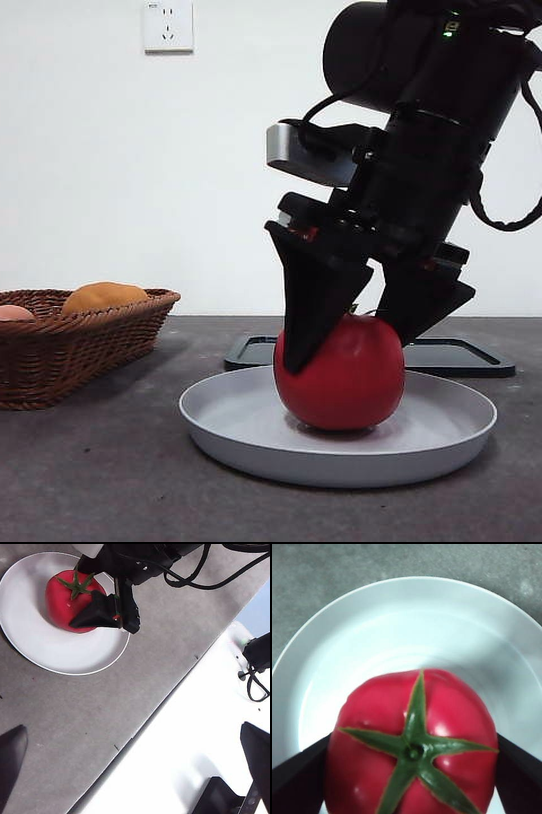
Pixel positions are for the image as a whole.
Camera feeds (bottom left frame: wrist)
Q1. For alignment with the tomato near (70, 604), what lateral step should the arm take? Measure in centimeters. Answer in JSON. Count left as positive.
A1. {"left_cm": 8.3}

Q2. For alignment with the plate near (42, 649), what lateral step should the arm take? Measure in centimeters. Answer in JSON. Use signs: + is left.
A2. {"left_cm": 12.3}

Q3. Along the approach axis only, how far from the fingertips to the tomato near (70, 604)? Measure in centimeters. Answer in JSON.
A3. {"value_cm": 26.2}

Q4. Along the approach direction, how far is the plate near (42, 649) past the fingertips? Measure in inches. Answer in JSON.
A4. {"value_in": 10.1}

